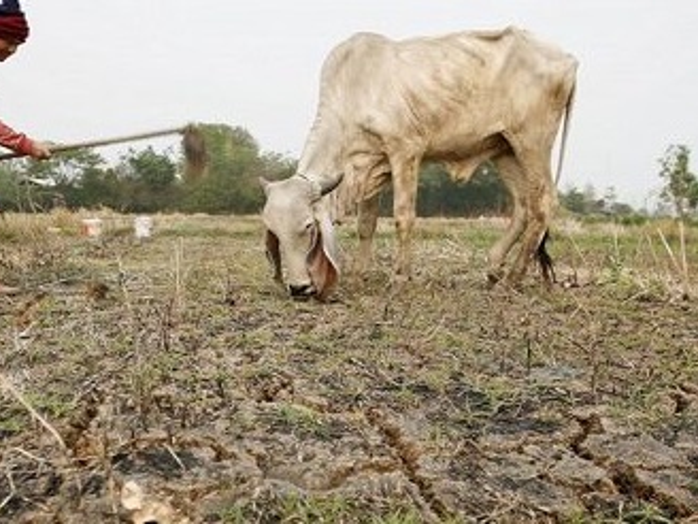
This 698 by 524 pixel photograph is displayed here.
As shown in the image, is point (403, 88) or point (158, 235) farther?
point (158, 235)

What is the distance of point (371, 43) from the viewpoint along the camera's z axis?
17.6 ft

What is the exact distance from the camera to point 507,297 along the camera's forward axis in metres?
4.74

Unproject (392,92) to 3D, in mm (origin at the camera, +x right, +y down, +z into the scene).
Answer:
(292, -1188, 5181)

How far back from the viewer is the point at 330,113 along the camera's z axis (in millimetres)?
5313

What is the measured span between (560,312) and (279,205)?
5.71 ft

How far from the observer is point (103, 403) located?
7.03ft

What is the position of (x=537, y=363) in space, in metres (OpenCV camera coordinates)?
(0.73, 0.40, 2.99)

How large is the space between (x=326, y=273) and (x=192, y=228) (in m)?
11.6

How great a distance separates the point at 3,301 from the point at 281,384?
212 centimetres

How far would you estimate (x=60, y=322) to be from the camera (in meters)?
3.31

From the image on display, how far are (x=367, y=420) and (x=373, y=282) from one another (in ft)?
10.5

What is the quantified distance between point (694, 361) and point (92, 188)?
41387 mm

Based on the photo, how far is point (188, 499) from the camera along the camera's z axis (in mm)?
1593

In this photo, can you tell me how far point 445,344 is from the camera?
3226mm

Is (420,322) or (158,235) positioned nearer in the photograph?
(420,322)

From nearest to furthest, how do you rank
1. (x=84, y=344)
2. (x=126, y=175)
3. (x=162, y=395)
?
(x=162, y=395), (x=84, y=344), (x=126, y=175)

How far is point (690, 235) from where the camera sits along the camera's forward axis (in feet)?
55.3

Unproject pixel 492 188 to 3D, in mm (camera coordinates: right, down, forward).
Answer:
(9280, -4840, 49494)

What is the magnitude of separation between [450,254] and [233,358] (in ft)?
20.1

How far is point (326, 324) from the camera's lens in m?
3.58

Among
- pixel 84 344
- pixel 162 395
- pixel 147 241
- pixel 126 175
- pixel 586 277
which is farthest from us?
pixel 126 175

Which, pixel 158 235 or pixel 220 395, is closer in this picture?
pixel 220 395
